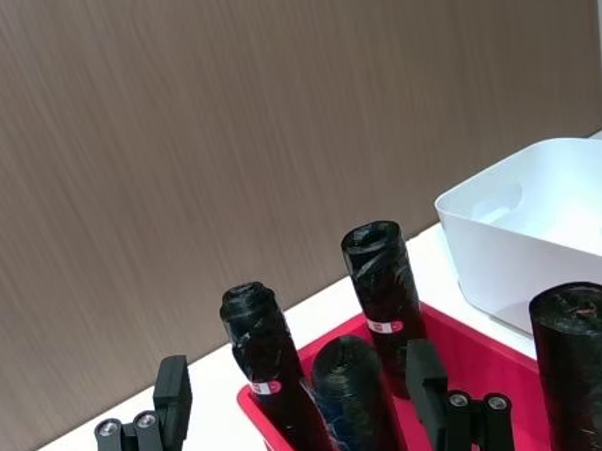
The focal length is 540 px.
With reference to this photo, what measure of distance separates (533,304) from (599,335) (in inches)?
1.39

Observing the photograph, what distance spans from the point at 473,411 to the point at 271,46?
47.8 cm

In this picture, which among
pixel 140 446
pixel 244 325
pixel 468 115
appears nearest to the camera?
pixel 140 446

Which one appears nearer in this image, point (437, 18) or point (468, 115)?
point (437, 18)

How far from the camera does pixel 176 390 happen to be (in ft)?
0.546

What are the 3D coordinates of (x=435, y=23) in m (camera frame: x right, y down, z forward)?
(0.167, -0.251, 0.655)

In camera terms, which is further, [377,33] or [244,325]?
[377,33]

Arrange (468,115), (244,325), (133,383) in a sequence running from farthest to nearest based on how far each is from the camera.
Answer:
(468,115) > (133,383) > (244,325)

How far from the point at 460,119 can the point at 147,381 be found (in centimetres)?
50.6

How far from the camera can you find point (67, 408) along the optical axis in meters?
0.543

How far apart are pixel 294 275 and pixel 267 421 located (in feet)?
0.878

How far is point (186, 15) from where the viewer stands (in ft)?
1.686

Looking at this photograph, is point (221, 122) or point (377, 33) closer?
point (221, 122)

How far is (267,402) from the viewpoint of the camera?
1.298 feet

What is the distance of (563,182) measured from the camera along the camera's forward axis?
59.8 cm

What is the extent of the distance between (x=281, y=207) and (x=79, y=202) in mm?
220

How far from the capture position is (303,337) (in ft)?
1.964

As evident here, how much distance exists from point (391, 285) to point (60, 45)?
1.178ft

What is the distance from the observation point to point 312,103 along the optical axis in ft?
1.978

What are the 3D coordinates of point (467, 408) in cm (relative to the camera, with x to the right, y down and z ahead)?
(4.8, 5.3, 16.2)

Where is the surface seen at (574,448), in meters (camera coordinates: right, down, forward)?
(0.143, 0.117, 0.293)

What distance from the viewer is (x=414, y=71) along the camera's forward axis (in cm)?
65.8

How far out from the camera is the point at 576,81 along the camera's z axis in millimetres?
796
